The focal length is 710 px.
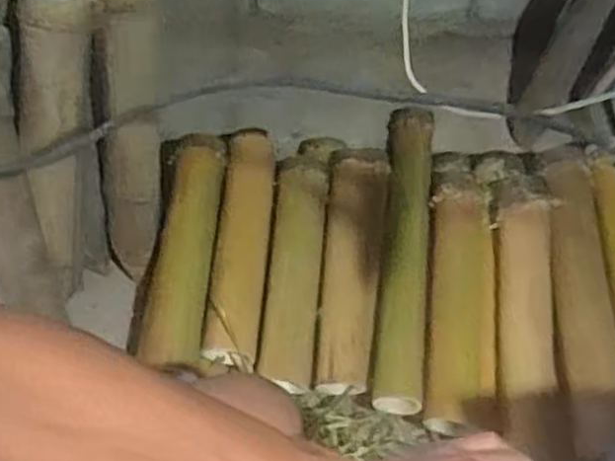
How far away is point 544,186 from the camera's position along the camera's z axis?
99.4 centimetres

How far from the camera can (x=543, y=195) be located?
98.4 centimetres

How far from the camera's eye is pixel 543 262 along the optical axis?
96.7 cm

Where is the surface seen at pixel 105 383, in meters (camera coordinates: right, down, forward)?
(-0.108, 0.081, 0.373)

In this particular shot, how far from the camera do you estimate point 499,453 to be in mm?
462

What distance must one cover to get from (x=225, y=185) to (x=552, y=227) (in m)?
0.449

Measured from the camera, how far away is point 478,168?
107.0 cm

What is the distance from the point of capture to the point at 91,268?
992mm

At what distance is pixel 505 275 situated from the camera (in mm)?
977

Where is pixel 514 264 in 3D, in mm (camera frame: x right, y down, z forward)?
(277, 45, 975)

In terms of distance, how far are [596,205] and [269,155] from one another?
44.1 centimetres

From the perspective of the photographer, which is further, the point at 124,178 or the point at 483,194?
the point at 483,194

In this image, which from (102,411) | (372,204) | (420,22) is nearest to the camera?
(102,411)

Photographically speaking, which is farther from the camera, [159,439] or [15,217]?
[15,217]

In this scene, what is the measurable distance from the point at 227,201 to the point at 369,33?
0.427 meters

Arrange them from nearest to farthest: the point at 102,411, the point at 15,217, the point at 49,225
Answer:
1. the point at 102,411
2. the point at 15,217
3. the point at 49,225

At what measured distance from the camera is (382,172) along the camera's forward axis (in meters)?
1.037

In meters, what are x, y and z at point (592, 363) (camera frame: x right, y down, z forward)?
(0.353, 0.166, 0.909)

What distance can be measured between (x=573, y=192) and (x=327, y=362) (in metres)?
0.403

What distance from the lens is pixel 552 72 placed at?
3.741 feet

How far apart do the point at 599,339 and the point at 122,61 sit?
67.1 centimetres

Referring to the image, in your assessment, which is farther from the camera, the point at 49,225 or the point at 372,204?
the point at 372,204

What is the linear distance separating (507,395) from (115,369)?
66.9cm
